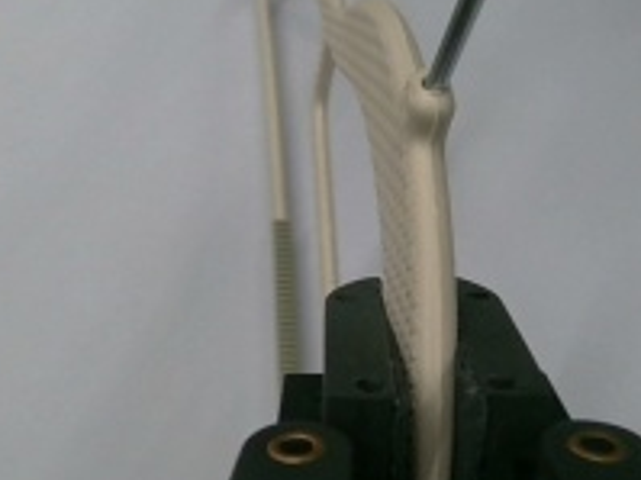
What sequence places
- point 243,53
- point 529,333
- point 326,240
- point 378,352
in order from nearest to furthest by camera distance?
1. point 378,352
2. point 529,333
3. point 326,240
4. point 243,53

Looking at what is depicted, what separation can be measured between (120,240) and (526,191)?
0.139 m

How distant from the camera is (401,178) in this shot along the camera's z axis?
0.315 feet

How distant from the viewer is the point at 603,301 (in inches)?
7.68

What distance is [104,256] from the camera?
245 mm

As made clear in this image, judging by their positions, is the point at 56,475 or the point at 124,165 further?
the point at 124,165

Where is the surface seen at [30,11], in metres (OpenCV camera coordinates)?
(-0.137, -0.108, 0.342)

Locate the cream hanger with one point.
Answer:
(410, 185)

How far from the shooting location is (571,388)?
18.3cm

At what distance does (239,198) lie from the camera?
0.247 m

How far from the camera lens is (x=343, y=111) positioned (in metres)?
0.260

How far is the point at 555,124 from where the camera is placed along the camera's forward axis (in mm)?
236

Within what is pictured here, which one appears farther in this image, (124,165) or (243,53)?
(243,53)

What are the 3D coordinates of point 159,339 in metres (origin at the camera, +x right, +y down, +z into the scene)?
(-0.051, 0.032, 0.221)

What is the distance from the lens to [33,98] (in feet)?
0.997

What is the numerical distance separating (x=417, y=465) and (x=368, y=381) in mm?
13

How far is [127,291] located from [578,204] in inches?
5.83

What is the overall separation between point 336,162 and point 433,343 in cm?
16.4
